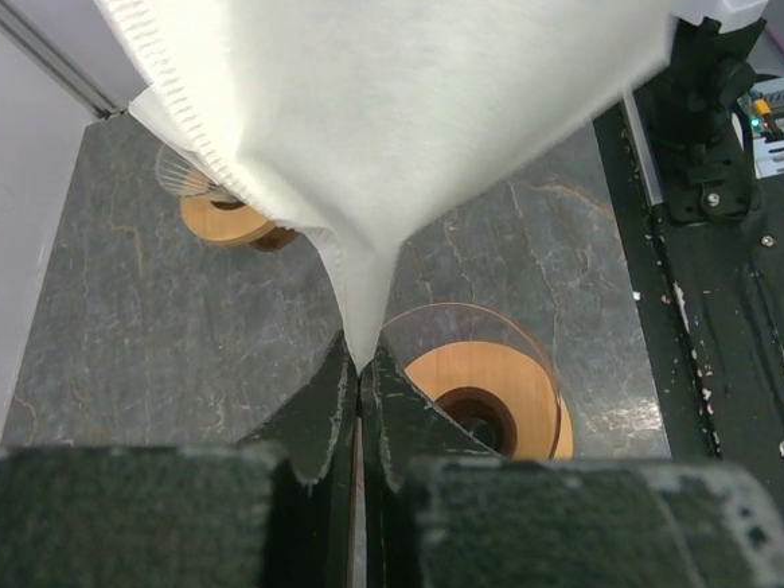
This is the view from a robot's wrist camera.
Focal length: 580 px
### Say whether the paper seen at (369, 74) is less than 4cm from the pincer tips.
no

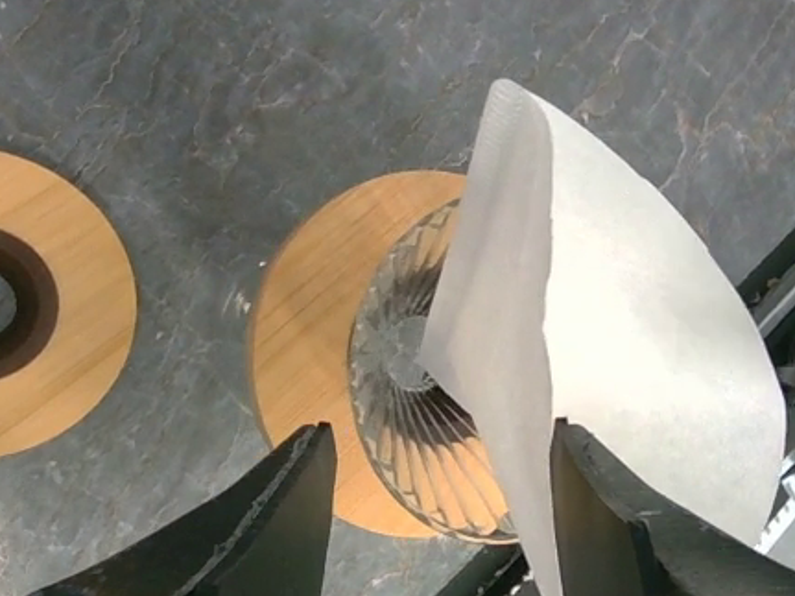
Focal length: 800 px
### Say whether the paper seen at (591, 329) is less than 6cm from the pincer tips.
yes

